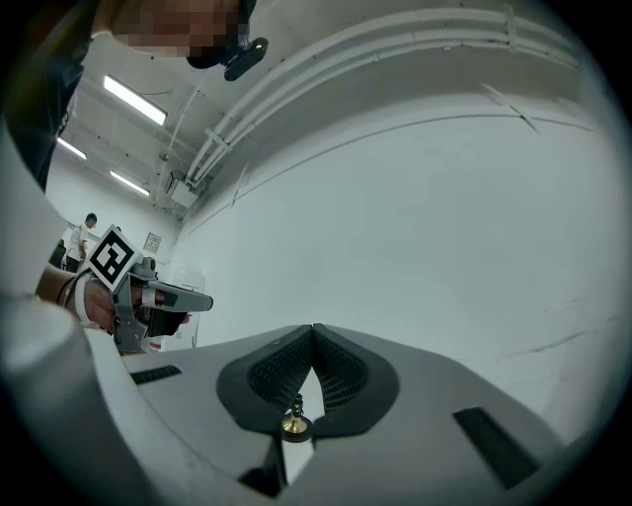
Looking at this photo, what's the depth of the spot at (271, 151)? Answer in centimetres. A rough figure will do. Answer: Roughly 167 cm from the viewpoint.
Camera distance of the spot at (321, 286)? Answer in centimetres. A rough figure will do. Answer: 61 cm, roughly.
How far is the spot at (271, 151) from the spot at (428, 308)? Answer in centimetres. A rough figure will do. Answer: Just about 213 cm.
